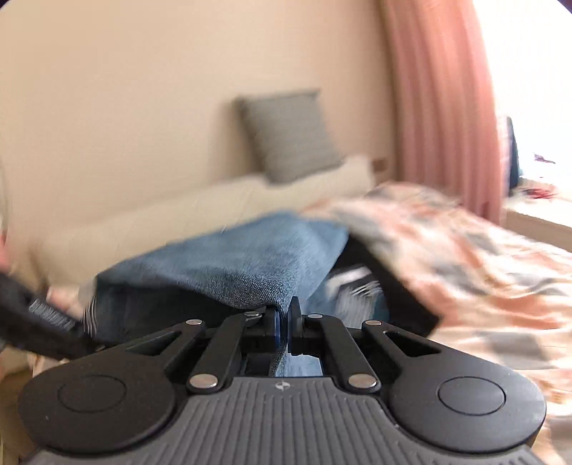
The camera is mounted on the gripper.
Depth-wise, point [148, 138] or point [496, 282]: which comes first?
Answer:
point [496, 282]
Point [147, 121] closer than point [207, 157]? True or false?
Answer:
true
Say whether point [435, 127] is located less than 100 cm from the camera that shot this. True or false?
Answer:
false
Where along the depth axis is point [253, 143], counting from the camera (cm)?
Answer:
100.8 cm
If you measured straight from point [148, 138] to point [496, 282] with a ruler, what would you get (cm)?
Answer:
113.4 cm
